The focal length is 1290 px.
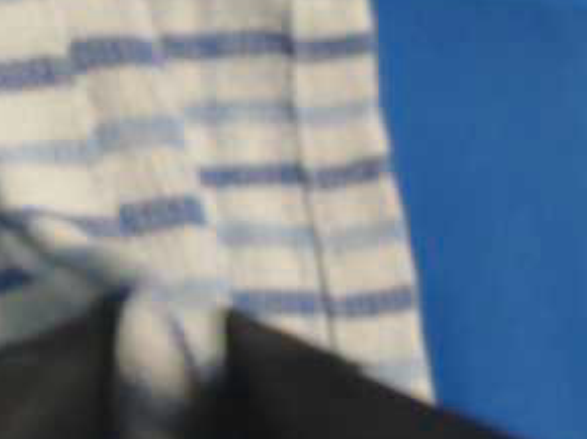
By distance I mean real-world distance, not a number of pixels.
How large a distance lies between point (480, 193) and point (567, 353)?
0.039 m

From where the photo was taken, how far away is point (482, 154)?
28.6 cm

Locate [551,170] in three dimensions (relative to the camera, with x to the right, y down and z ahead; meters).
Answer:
(0.056, -0.010, 0.289)

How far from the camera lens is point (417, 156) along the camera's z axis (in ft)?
0.922

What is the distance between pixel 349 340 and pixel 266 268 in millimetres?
20

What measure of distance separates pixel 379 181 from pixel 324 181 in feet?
0.035

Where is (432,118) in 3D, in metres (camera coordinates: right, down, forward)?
(0.030, -0.022, 0.287)

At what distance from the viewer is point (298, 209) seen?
0.246m

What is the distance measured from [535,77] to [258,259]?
3.69 inches

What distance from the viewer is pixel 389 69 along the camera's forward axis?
0.290m

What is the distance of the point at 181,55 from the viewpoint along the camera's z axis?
0.252 meters

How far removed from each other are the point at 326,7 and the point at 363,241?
4.8 centimetres

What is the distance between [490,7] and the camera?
30.5 cm

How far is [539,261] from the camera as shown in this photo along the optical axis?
0.278m

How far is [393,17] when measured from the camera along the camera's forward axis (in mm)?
296

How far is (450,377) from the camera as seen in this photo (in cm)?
26.0

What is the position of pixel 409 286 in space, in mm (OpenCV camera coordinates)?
(22, 13, 244)
